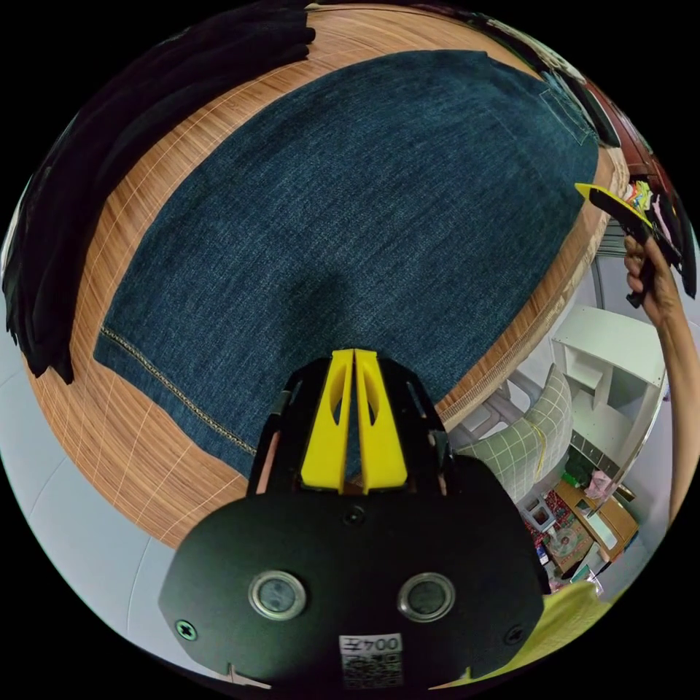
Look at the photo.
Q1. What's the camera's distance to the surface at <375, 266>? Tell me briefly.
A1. Roughly 6.8 inches from the viewpoint.

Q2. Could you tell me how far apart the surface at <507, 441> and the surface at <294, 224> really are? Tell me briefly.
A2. Roughly 25.2 inches in a straight line.

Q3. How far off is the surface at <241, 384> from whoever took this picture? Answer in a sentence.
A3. The camera is 7.6 inches from the surface at <241, 384>.

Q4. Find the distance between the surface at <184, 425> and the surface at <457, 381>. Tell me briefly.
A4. About 12.7 inches.

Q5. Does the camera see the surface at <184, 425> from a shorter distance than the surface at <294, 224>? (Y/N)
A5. N

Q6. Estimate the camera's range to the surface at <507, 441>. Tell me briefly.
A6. About 16.9 inches.

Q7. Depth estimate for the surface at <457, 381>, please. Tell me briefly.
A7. Around 8.3 inches.

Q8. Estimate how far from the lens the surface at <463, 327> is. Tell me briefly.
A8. Depth: 7.6 inches.

